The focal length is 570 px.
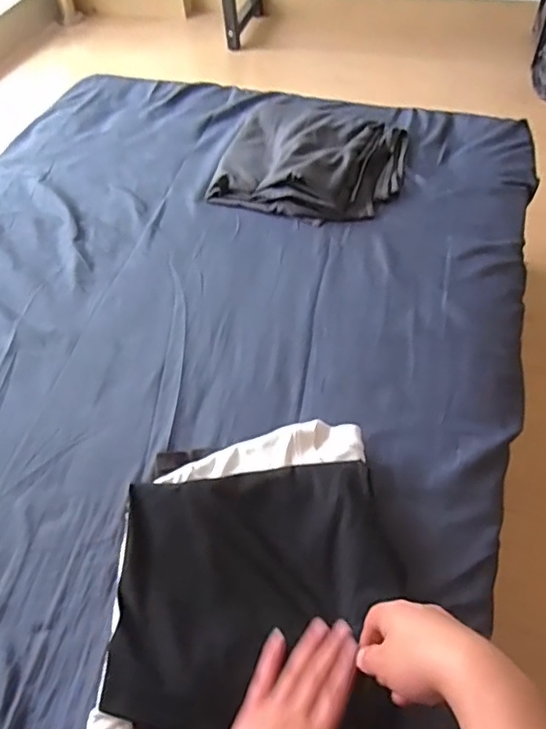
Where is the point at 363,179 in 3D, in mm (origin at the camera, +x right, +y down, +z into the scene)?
(151, -308, 958)

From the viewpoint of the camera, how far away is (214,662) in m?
0.504

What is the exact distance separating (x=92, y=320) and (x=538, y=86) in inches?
59.93

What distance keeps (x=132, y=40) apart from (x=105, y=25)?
0.169 meters

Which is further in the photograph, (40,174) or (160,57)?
(160,57)

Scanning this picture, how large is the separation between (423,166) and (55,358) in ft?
2.257

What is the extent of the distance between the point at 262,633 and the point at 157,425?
29.2 centimetres

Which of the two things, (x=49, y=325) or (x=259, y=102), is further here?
(x=259, y=102)

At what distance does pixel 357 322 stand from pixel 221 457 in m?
0.278

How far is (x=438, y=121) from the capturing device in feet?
3.548

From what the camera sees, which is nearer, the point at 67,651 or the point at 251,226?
the point at 67,651

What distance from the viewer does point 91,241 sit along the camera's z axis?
0.934m

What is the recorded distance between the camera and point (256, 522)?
58.0 cm

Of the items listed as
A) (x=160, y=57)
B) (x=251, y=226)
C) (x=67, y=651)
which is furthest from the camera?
(x=160, y=57)

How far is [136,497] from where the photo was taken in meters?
0.586

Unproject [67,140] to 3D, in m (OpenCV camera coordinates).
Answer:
(-0.401, -0.437, 1.133)

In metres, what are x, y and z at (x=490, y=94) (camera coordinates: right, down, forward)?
(0.682, -0.844, 1.799)

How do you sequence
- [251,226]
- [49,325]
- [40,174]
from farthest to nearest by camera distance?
[40,174] > [251,226] > [49,325]

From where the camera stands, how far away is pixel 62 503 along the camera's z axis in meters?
0.664

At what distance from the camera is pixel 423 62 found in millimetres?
1953

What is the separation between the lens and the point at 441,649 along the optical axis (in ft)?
1.091

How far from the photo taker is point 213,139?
1.087 metres

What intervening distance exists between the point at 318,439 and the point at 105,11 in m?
2.323
